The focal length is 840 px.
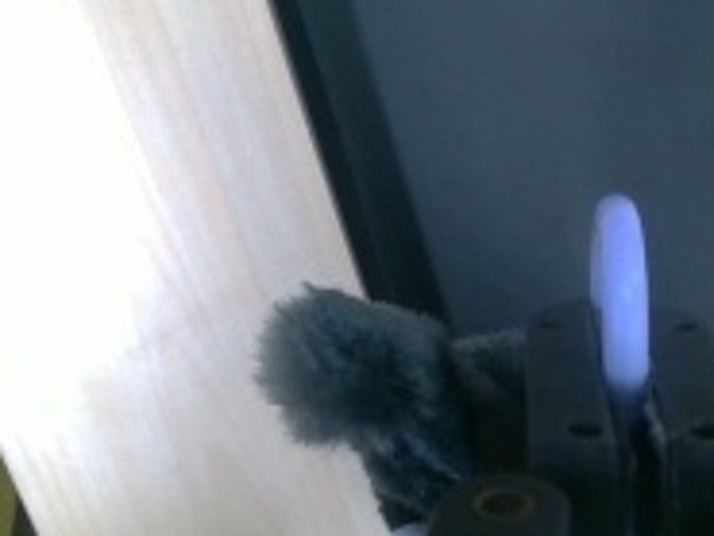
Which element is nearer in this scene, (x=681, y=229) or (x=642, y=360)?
(x=642, y=360)

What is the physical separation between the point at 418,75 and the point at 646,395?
0.651 ft

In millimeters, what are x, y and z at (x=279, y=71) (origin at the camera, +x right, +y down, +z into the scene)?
(-23, -62, 280)

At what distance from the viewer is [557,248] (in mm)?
269

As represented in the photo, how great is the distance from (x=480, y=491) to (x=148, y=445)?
0.829 ft

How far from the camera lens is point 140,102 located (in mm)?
290

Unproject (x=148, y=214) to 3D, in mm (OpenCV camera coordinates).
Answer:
(-66, -17, 295)

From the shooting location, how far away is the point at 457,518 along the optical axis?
0.07 meters

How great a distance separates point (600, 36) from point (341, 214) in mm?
100

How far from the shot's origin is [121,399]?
30.7 cm

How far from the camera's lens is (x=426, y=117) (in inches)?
10.71

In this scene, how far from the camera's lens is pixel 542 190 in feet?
0.88

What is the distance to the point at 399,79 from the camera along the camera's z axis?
0.27 m

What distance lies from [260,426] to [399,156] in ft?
0.34

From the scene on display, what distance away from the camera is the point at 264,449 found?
300mm

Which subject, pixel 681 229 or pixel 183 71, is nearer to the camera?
pixel 681 229

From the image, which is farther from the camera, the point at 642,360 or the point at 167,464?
the point at 167,464

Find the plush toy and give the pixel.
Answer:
(357,387)
